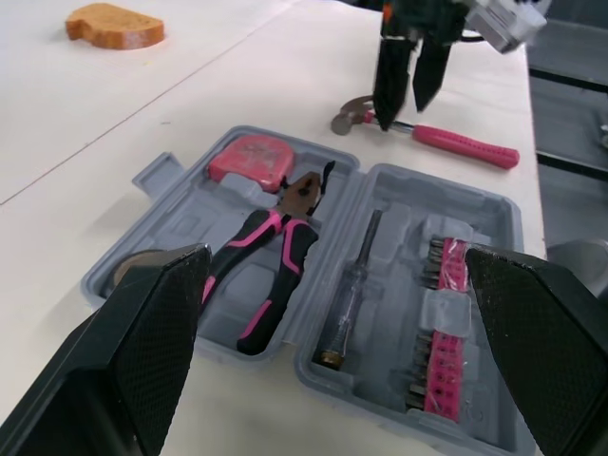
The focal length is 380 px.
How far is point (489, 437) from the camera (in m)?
0.178
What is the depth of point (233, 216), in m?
0.267
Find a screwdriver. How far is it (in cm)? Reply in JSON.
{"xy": [349, 296], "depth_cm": 22.4}
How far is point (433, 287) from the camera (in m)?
0.236
